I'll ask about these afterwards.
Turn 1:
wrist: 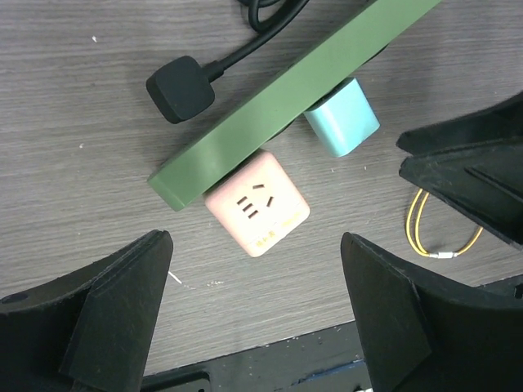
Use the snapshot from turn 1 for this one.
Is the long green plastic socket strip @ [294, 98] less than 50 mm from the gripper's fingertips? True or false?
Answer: false
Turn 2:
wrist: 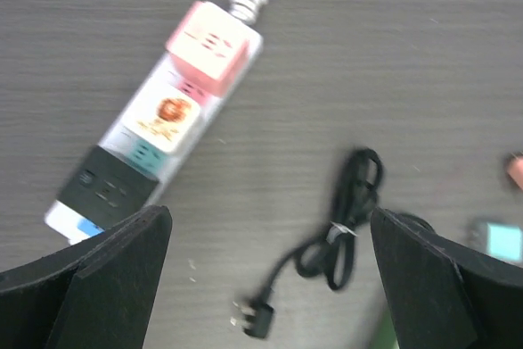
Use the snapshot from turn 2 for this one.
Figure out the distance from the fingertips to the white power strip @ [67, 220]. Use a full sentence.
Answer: The distance from the fingertips to the white power strip @ [67, 220] is 302 mm.
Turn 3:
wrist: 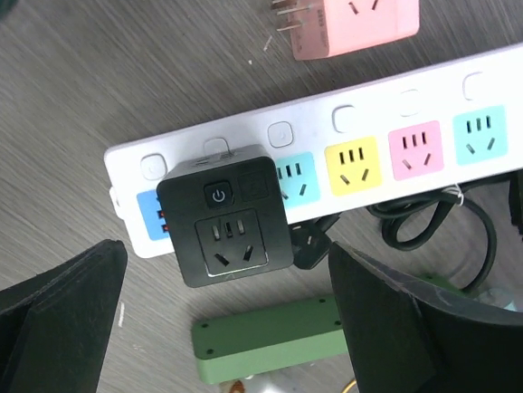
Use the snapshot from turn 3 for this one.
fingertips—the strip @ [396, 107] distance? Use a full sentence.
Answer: The strip @ [396, 107] sits 149 mm from the gripper's fingertips.
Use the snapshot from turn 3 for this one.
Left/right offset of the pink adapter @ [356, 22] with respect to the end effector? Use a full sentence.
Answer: The off-center distance of the pink adapter @ [356, 22] from the gripper centerline is 73 mm right.
